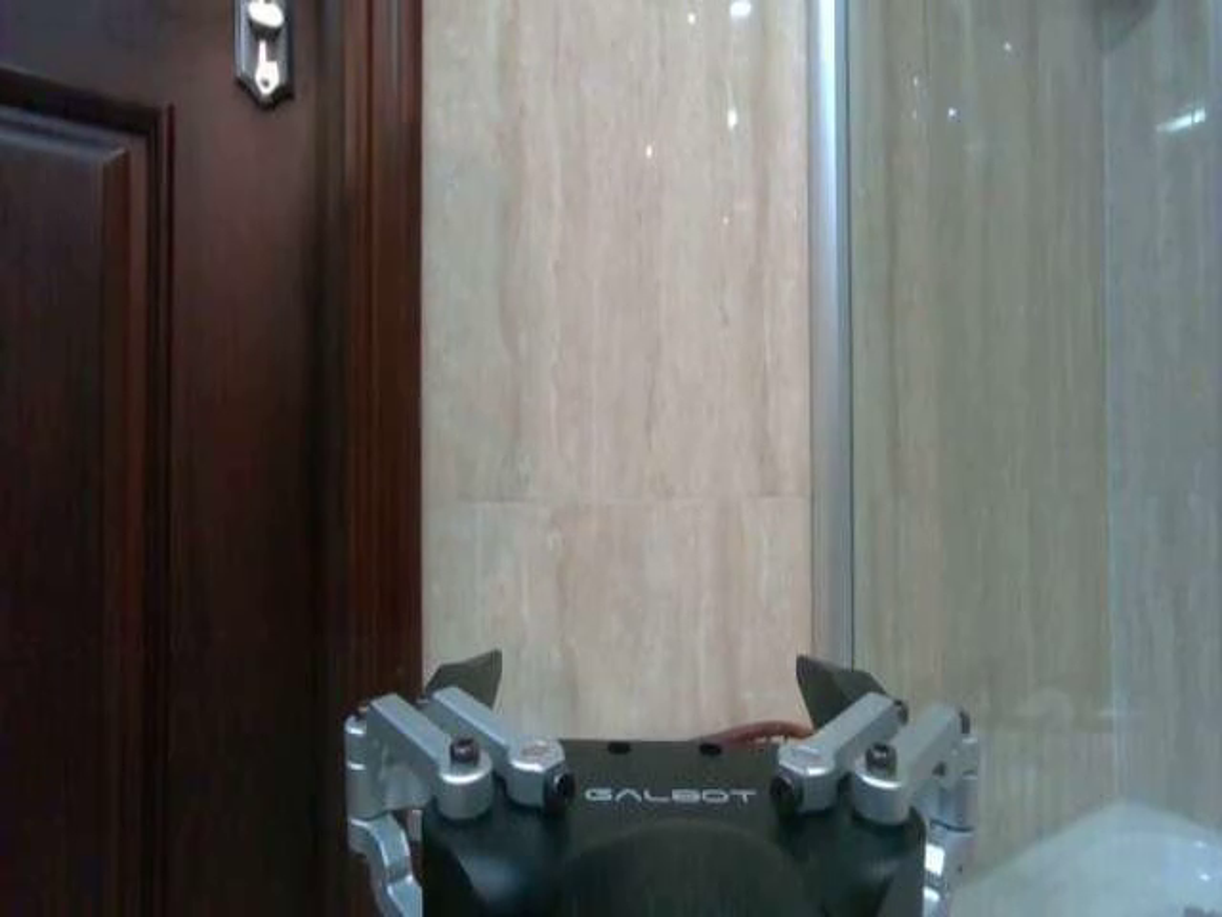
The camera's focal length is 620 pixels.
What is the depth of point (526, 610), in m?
0.609
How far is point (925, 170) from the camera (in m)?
0.923
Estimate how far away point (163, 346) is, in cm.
55.6
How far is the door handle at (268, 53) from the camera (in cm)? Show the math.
Real size ≈ 5.0 cm
Endpoints: (235, 53), (291, 53)
Apparent size = 291 - 235 = 56 px
Depth = focal length * real size / apparent size = 620 * 5.0 / 56 = 55.4 cm
